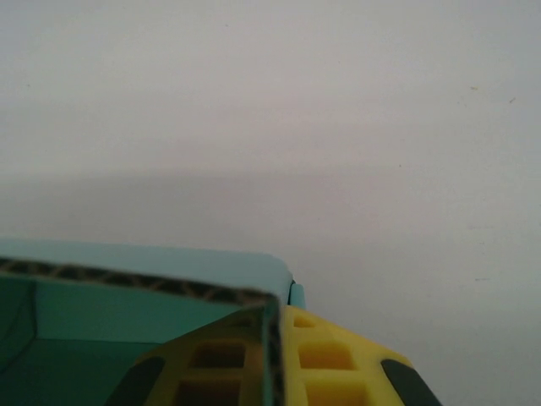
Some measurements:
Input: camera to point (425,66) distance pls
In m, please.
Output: 0.283 m
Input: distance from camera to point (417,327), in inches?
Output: 6.6 in
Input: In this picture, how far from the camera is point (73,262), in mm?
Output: 201 mm
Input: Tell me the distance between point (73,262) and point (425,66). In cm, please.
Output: 30.9 cm
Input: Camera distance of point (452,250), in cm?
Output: 19.0 cm
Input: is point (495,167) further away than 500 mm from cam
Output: No
